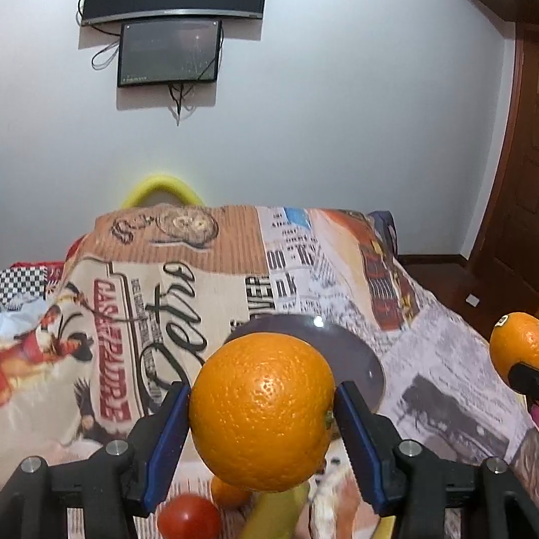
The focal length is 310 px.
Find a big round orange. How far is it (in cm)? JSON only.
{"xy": [263, 396], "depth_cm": 10.1}
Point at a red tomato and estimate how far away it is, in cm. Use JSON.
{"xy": [190, 523], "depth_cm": 18.1}
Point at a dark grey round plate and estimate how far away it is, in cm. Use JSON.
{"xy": [349, 357], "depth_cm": 38.6}
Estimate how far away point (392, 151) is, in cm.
142.9
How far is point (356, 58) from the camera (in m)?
1.07
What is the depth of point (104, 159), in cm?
108.3
